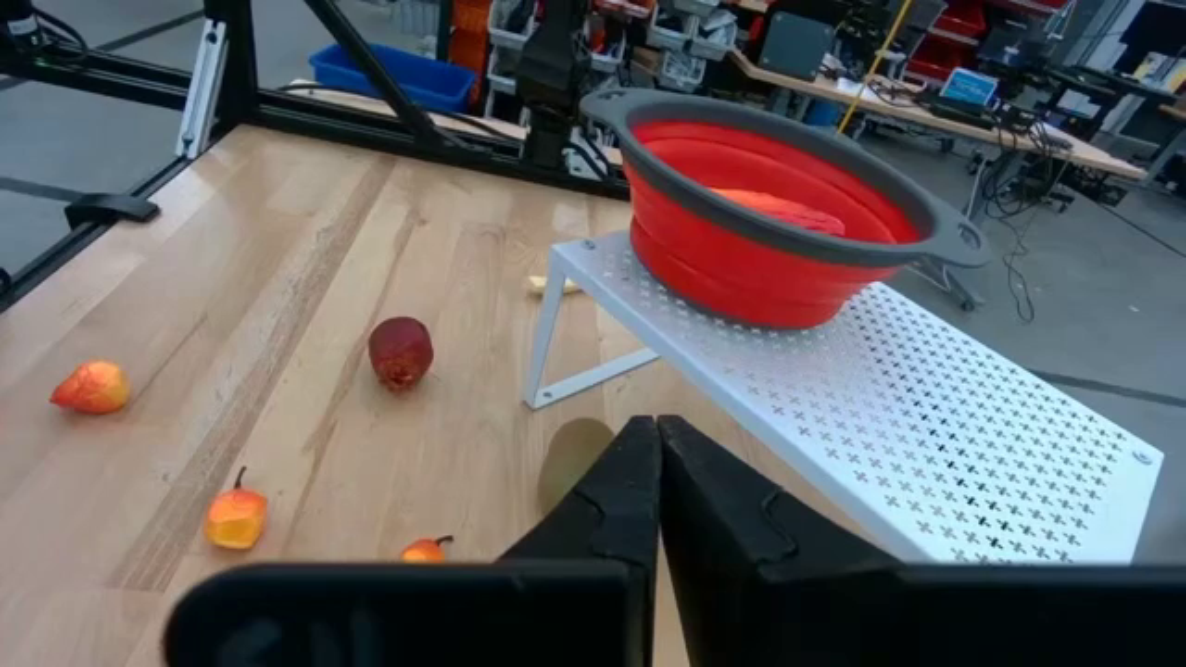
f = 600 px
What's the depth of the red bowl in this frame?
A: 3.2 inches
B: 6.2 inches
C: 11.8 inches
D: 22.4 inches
C

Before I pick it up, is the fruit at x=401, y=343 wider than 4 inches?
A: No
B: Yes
A

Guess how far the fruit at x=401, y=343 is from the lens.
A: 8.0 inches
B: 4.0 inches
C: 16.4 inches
C

